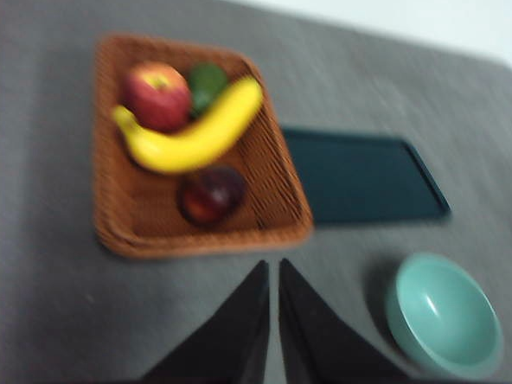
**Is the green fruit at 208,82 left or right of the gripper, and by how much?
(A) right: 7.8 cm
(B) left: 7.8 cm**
B

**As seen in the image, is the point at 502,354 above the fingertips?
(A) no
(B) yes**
A

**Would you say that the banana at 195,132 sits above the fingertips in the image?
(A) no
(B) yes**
B

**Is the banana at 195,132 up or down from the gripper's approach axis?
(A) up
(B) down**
B

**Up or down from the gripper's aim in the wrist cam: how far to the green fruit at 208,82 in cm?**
Up: 1.4 cm

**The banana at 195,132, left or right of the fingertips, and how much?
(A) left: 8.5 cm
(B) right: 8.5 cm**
A

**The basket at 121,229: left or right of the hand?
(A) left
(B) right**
A

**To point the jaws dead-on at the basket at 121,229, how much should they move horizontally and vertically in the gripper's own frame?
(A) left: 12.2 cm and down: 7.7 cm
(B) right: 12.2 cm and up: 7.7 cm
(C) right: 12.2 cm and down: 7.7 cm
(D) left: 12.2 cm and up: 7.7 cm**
A

